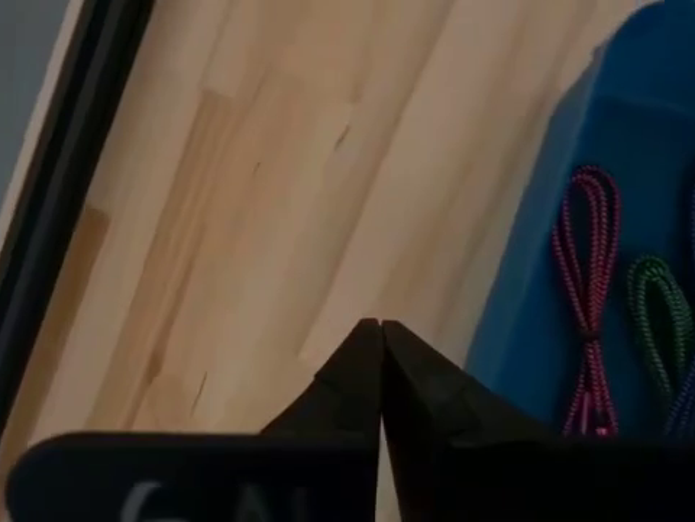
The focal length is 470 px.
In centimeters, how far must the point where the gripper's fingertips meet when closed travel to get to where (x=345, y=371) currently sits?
3.4

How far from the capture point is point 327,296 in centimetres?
22.9

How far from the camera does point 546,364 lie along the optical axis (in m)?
0.220

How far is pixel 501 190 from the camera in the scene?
0.705ft

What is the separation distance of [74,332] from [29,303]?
0.087 ft

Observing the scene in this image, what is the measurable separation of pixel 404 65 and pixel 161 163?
0.126m

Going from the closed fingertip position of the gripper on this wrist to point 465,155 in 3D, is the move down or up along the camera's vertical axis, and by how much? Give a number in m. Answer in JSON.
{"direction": "up", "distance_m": 0.068}

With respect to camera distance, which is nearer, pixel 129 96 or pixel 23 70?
pixel 129 96

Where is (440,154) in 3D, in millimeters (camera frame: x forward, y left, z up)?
(216, -43, 49)

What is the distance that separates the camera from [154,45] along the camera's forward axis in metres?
0.224

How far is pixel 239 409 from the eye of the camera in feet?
0.791

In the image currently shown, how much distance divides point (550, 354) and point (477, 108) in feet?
0.390

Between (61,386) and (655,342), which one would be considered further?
(61,386)

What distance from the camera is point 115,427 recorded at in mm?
250

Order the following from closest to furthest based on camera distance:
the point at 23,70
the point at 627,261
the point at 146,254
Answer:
1. the point at 627,261
2. the point at 146,254
3. the point at 23,70

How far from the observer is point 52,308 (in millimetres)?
246

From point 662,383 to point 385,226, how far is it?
0.474 ft

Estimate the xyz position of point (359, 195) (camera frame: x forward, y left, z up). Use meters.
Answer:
(0.222, -0.006, 0.031)

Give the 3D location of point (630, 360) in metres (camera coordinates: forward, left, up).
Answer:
(0.216, -0.131, -0.046)

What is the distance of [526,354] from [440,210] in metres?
0.078

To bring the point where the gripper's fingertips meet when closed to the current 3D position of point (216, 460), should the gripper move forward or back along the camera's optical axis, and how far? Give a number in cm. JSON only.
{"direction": "back", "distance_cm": 7.6}

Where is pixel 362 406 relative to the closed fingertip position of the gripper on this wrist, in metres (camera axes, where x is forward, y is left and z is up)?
(-0.043, 0.007, 0.000)

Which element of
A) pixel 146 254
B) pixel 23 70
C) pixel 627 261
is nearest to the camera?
pixel 627 261

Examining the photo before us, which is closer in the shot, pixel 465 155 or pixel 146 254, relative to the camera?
pixel 465 155

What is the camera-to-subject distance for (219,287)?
23.5 centimetres

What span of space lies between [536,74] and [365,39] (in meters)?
0.078

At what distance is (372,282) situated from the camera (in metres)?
0.226
